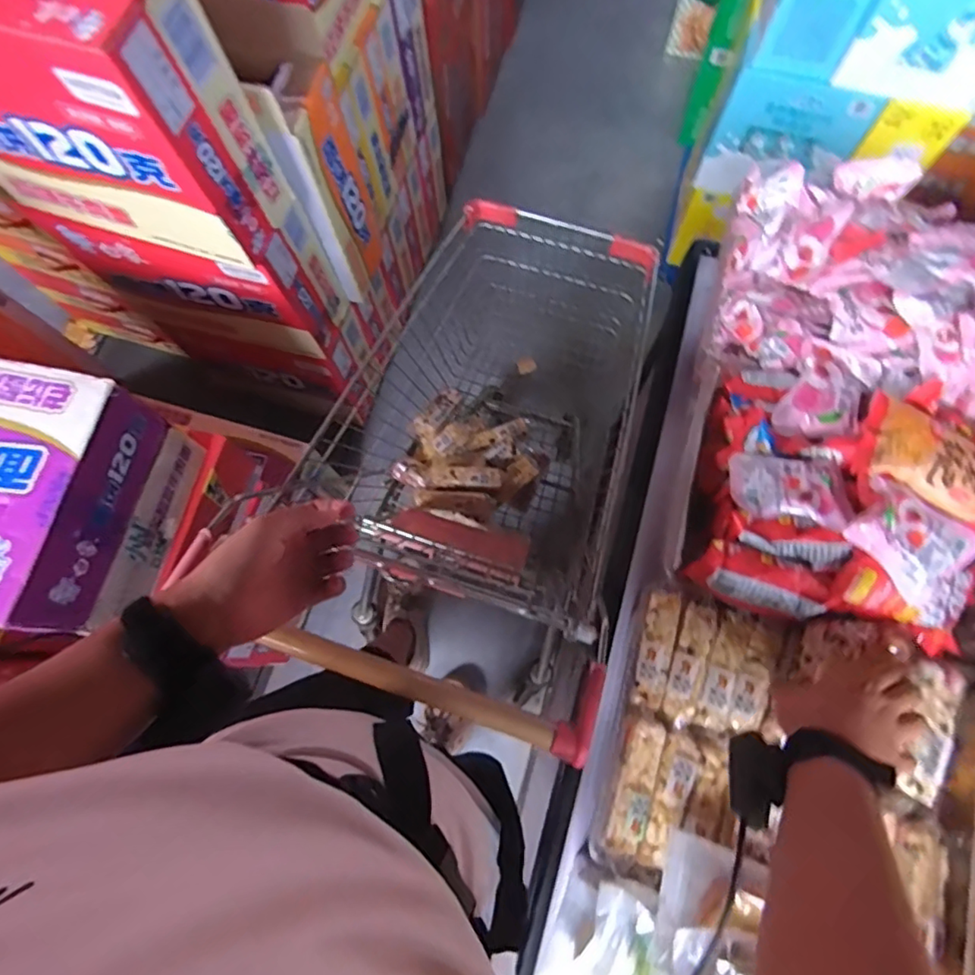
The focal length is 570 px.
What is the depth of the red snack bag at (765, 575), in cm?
59.8
